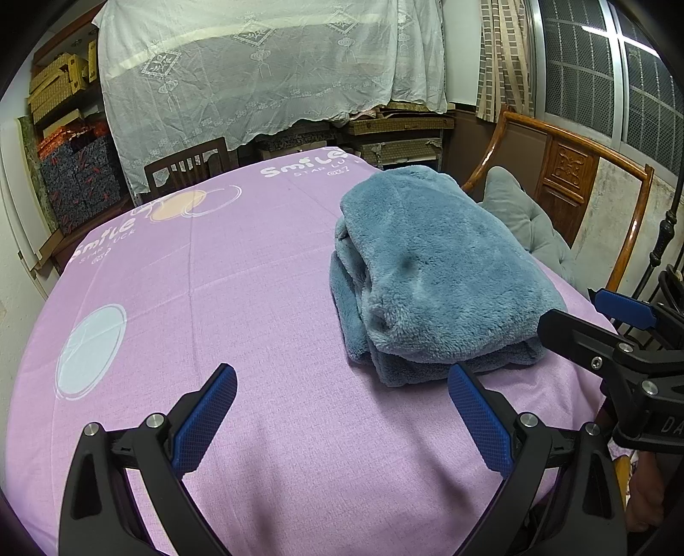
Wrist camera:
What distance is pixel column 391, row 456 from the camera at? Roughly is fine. 15 centimeters
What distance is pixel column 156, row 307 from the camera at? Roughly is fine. 27 centimeters
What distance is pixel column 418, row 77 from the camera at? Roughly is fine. 107 centimeters
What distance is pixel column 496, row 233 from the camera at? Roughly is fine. 19 centimeters
